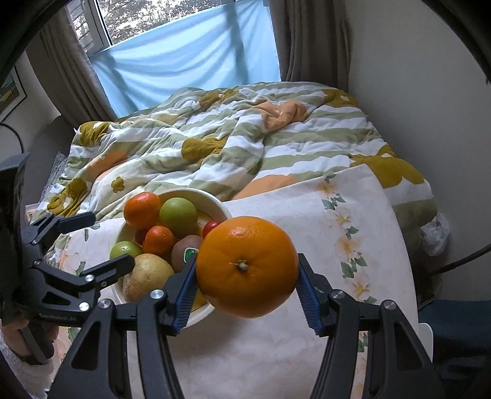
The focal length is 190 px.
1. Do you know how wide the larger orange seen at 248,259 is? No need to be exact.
5 cm
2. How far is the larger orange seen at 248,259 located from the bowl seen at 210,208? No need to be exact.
18 cm
